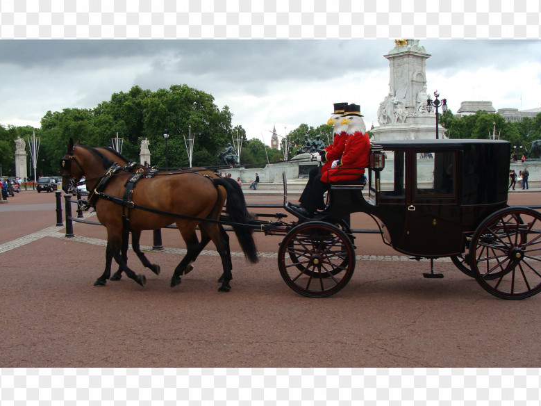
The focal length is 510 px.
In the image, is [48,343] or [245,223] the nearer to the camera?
[48,343]

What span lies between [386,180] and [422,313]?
1.81m

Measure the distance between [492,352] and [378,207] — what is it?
8.25 feet

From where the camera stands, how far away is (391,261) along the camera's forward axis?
30.6ft

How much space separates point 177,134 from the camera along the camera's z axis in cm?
6863

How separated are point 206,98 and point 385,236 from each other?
220 ft

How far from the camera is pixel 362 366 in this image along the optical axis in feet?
14.2

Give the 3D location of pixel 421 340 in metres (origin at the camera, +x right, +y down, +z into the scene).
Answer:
(1.48, 1.34, 4.99)

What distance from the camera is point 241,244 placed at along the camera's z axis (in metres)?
7.26

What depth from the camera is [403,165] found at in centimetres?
664

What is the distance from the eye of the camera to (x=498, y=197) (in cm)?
659

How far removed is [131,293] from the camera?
7085mm

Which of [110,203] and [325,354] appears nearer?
[325,354]

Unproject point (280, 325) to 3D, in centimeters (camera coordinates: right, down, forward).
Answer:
(10, 132, 548)

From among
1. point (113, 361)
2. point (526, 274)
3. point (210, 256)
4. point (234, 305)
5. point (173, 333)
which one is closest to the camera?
point (113, 361)

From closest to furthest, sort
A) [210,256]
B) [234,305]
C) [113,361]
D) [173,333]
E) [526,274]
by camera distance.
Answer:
[113,361]
[173,333]
[234,305]
[526,274]
[210,256]

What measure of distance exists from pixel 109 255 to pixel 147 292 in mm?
854

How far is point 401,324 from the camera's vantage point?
217 inches

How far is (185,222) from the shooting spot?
7147 millimetres

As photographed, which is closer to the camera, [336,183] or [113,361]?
[113,361]

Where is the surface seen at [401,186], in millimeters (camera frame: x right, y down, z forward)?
(1729, -216, 6751)

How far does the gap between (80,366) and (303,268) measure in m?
3.18

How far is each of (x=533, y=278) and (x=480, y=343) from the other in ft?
10.6
